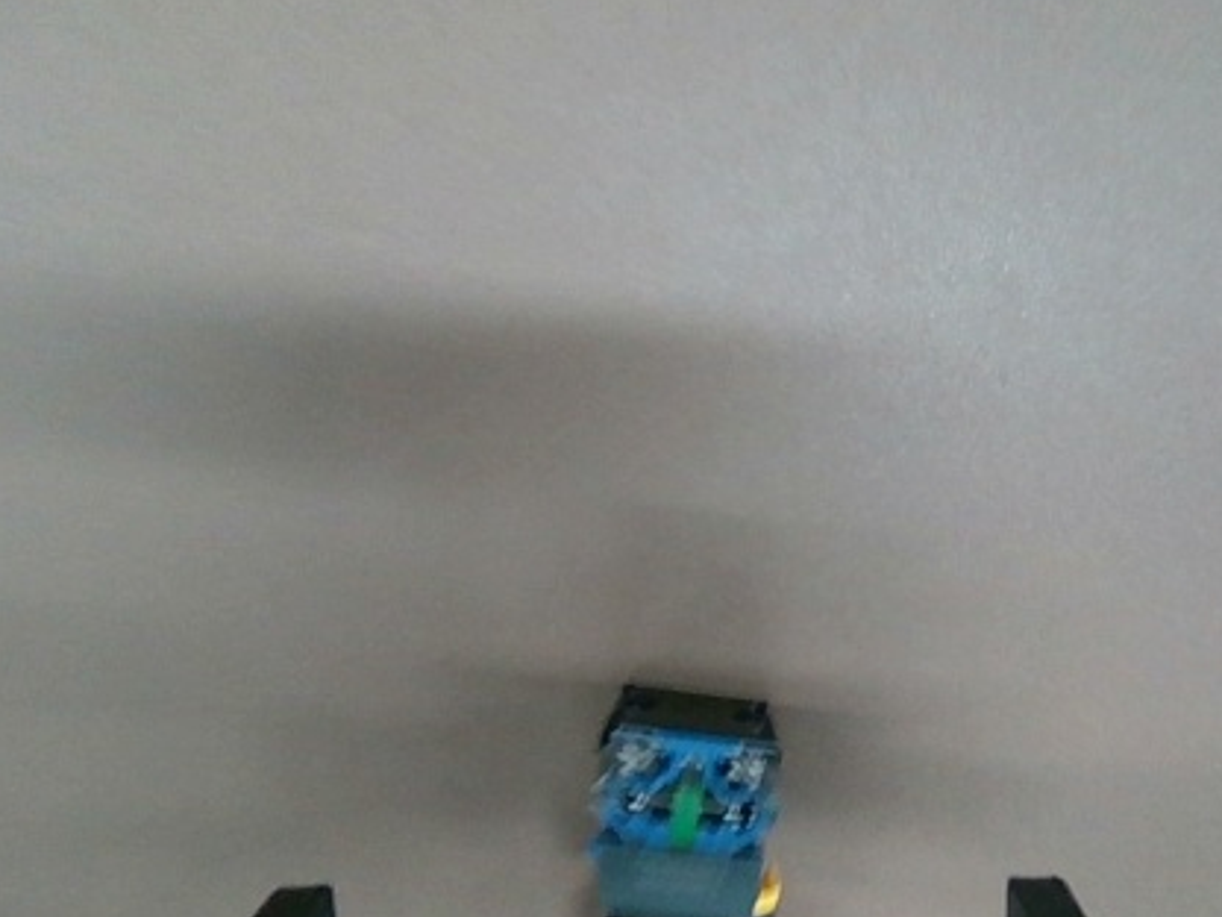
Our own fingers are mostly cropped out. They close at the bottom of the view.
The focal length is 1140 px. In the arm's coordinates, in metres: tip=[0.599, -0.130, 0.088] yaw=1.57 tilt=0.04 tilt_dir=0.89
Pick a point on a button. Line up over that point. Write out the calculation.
Button: pixel (674, 912)
Spot straight below the gripper: (679, 749)
Offset right in the image ≈ -0.002 m
Offset up in the image ≈ -0.031 m
Image right, in the arm's axes = (cos(yaw), sin(yaw)) = (cos(1.57), sin(1.57)) = (0.001, 1.000)
Image up, in the arm's axes = (-sin(yaw), cos(yaw)) = (-1.000, 0.001)
Move = offset right × image right + offset up × image up = -0.002 × (0.001, 1.000) + (-0.031) × (-1.000, 0.001) = (0.031, -0.002) m
New position = tip + move = (0.599, -0.130) + (0.031, -0.002) = (0.630, -0.132) m
Distance to move = √(0.031² + (-0.002)²) = 0.031 m
Lined up before moving (within 0.02 m)? 0.031 ≥ 0.02, so no
